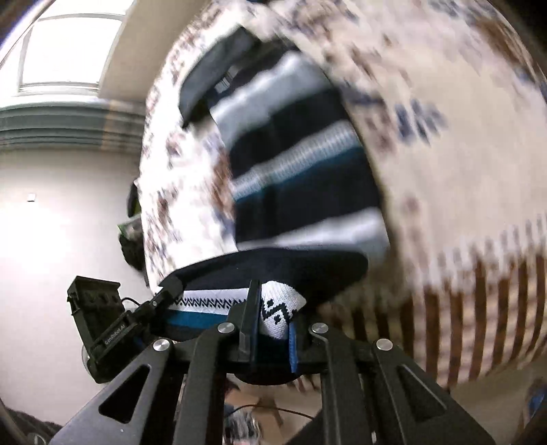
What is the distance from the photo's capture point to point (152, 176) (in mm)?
857

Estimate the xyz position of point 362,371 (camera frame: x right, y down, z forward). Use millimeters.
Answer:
(35, 54, 62)

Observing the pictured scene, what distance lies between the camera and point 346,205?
243 millimetres

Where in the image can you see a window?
[68,47]

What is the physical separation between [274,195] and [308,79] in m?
0.205

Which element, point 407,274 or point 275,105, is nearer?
point 407,274

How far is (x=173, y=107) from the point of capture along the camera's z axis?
0.742 meters

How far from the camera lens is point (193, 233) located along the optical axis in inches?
21.21

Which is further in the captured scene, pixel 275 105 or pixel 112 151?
pixel 112 151

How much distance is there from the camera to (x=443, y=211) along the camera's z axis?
0.181 m

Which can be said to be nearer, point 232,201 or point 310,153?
point 310,153

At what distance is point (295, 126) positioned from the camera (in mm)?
291

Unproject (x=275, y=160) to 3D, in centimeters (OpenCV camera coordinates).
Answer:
(0.4, -11.3, 31.6)

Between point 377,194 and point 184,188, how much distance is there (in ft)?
1.781

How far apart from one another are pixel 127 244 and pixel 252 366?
2051 mm

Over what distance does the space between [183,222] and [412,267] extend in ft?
1.896

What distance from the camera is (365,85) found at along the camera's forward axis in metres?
0.237

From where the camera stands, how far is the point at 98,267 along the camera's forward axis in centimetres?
141.4
